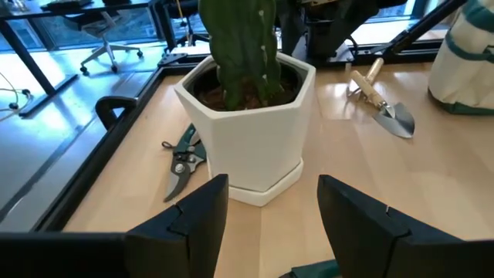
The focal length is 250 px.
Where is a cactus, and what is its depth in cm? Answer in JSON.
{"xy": [237, 19], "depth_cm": 20.2}
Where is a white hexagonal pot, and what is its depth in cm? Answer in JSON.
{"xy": [252, 139], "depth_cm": 23.3}
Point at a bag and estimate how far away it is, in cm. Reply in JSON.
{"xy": [461, 72], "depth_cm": 34.5}
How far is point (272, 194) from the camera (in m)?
0.295
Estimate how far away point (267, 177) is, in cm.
27.8
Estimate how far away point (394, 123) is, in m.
0.380
